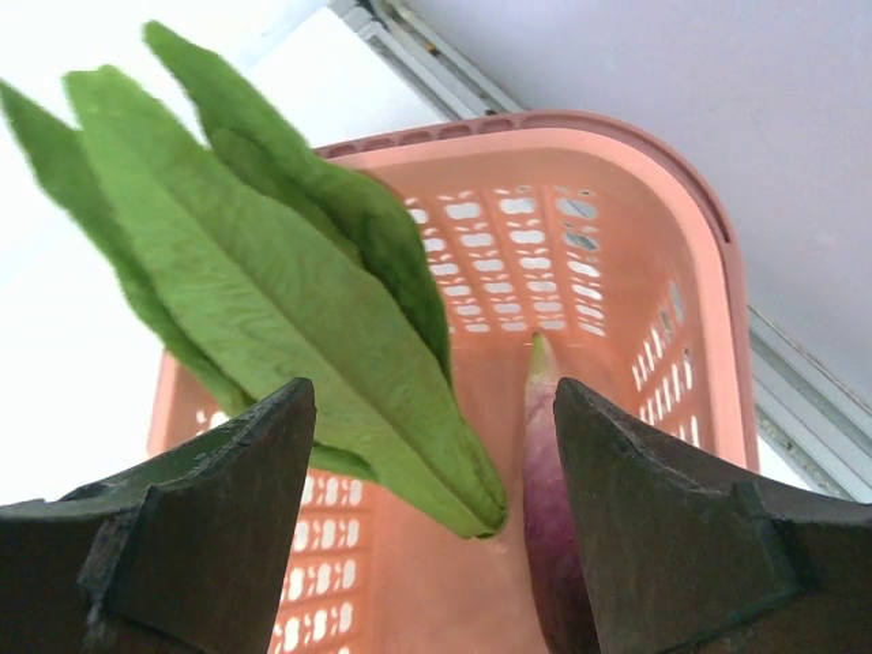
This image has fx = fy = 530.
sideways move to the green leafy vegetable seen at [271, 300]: left: 5.4 centimeters
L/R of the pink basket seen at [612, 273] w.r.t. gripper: right
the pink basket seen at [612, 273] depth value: 21.9 centimeters
